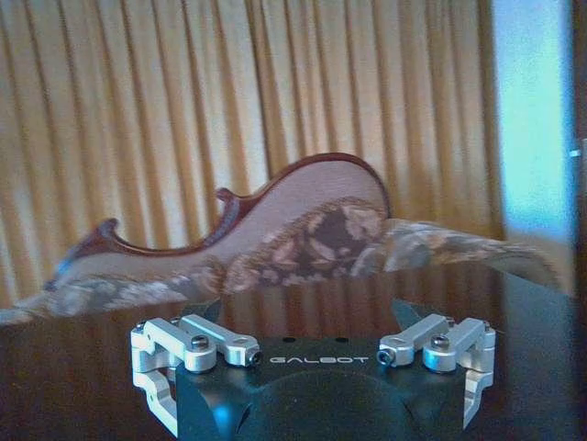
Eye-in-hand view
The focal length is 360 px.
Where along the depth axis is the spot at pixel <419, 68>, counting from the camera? 2.33 m
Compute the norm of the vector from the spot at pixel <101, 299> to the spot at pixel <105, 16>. 1.68 m
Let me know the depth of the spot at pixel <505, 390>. 0.28 m
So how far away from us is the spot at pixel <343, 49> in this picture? 2.28 m
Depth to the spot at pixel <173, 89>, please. 2.17 m
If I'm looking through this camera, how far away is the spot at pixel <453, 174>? 2.43 m
